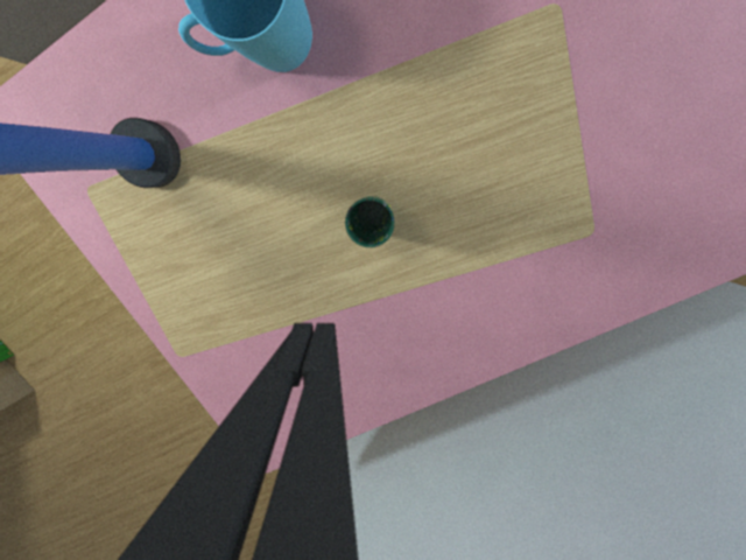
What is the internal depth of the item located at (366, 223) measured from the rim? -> about 88 mm
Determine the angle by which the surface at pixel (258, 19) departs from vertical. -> about 90°
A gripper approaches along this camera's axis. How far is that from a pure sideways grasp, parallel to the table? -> about 73°
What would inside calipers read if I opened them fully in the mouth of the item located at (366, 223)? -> about 53 mm
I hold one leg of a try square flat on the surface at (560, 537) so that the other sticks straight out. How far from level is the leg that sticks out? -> about 0°
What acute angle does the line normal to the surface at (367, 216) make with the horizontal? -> about 90°
